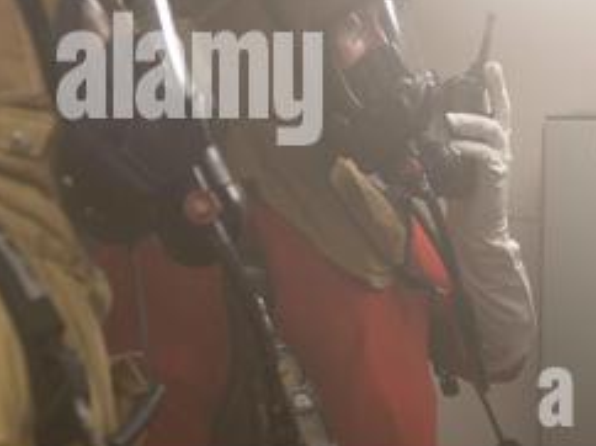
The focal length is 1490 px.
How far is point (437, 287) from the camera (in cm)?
159.2
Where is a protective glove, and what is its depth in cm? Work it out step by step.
Location: (491, 235)
Edges: (486, 65), (503, 375)
Size in the image = sqrt((503 - 486)^2 + (375 - 65)^2) = 310 px
True size ≈ 34.8 cm
Depth = focal length * true size / size in the image = 1490 * 34.8 / 310 = 167.3 cm
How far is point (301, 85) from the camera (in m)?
1.574
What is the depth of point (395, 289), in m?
1.564
